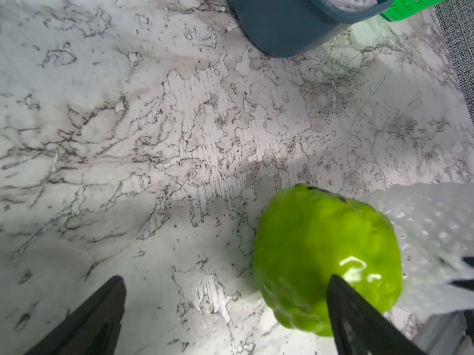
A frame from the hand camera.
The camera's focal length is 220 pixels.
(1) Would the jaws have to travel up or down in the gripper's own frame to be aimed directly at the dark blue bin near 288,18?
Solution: Up.
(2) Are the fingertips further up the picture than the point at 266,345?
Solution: Yes.
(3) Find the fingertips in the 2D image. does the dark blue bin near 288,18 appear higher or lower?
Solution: Higher.
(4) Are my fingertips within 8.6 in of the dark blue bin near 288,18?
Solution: Yes.
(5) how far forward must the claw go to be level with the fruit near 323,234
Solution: 1 cm.
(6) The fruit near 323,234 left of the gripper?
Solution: No.
